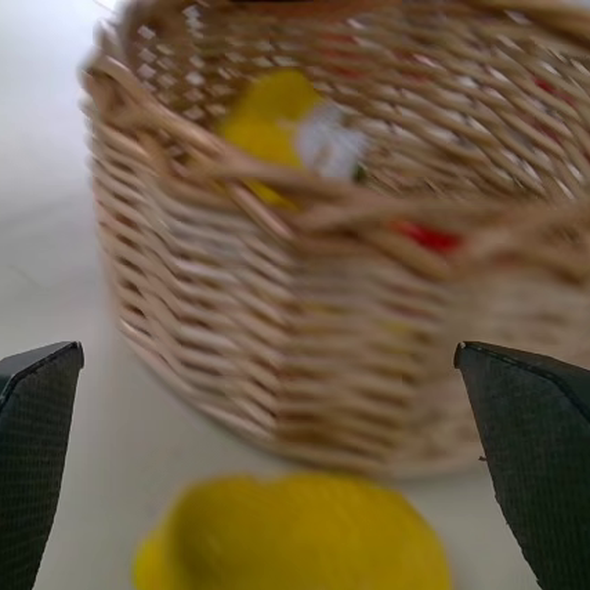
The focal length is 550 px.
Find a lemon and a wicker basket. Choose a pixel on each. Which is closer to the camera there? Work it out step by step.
Lemon: pixel (300, 567), depth ≈ 11.9 cm
Wicker basket: pixel (306, 324), depth ≈ 14.0 cm
Comparison: 11.9 < 14.0
Closer: lemon
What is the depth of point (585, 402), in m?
0.071
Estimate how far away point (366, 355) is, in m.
0.142
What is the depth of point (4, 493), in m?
0.068
